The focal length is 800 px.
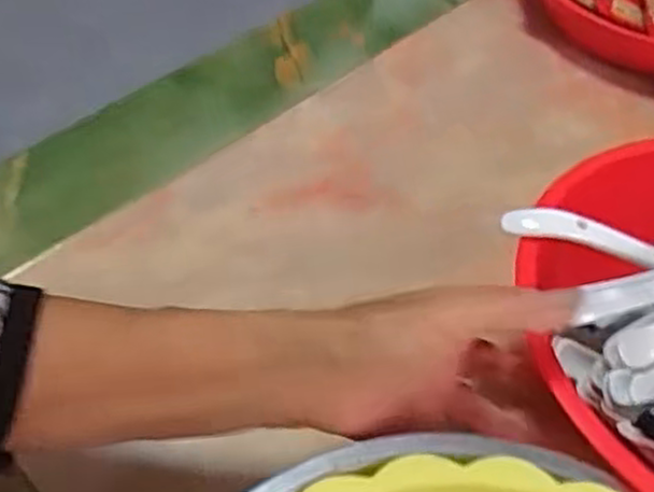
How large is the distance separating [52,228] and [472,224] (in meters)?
0.266

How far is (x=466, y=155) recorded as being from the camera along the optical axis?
0.554 meters

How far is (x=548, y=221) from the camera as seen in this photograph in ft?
1.360

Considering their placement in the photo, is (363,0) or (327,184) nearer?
(327,184)

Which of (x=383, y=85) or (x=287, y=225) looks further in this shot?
(x=383, y=85)

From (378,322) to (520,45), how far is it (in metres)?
0.399

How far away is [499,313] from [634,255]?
11.6cm

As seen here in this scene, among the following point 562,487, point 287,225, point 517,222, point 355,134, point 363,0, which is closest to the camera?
point 562,487

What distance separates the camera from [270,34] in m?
0.648

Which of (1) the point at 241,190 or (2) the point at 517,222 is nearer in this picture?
(2) the point at 517,222

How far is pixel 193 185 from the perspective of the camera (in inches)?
20.68

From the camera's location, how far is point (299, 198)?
527 mm

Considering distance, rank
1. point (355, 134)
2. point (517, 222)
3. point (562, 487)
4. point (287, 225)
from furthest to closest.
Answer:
point (355, 134)
point (287, 225)
point (517, 222)
point (562, 487)

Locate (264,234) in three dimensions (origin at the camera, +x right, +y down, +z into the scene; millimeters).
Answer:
(-39, -8, 502)

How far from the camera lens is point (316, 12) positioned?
27.01 inches

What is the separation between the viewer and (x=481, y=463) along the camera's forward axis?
1.100ft

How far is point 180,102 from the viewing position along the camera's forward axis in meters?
0.591

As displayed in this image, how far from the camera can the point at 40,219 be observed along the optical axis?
19.89 inches

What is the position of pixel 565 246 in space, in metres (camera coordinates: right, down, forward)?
(0.122, 0.000, 0.412)

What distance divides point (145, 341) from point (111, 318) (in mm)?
20

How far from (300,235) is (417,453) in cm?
20.0

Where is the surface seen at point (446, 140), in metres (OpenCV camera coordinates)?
(0.085, -0.075, 0.566)

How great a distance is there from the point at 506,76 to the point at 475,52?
34 mm
